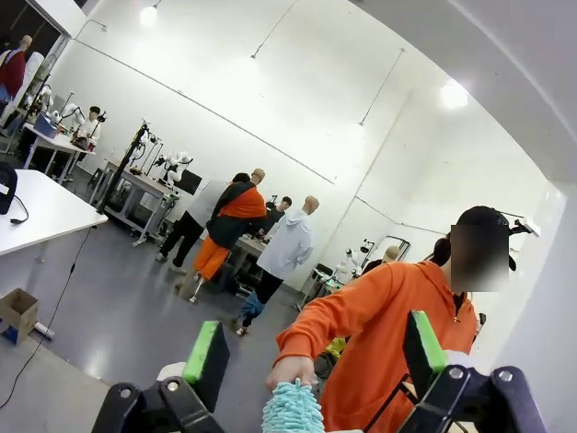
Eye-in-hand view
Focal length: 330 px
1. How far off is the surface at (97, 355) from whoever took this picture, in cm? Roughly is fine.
175 cm
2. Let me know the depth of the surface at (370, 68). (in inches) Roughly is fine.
221 in
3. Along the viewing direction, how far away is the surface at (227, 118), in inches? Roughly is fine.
216 in
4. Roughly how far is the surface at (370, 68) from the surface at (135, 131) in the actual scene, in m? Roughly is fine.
4.36 m
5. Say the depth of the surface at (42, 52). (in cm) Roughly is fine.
454 cm
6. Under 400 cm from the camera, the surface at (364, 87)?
no
